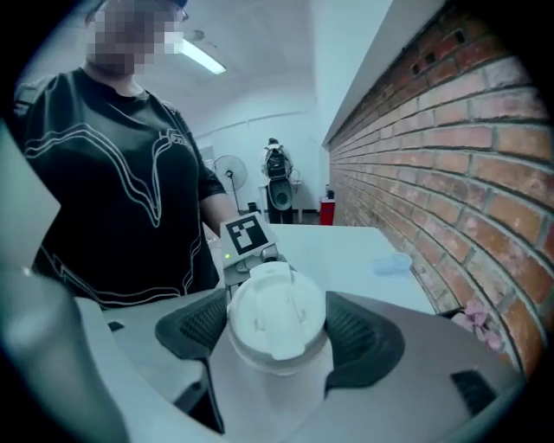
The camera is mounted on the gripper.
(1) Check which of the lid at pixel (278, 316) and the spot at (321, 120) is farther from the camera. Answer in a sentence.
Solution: The spot at (321, 120) is more distant.
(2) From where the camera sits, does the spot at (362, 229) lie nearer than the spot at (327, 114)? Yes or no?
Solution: Yes
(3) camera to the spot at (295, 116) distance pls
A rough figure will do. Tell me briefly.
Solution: About 2051 mm from the camera.
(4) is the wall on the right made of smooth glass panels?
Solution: No, it's brick.
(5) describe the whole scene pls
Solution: A gripper with black ribbed fingers holds a round white object in front of a white table. A person in a black shirt with white line patterns stands on the left, and a brick wall runs along the right. Further back there's a standing fan and another figure near the far wall.
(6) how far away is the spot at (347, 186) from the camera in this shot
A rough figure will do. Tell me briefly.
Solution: Depth: 1122 mm.
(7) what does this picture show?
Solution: A wide-angle gripper view of a round white item held between two black fingers, in a room with people and a white table.
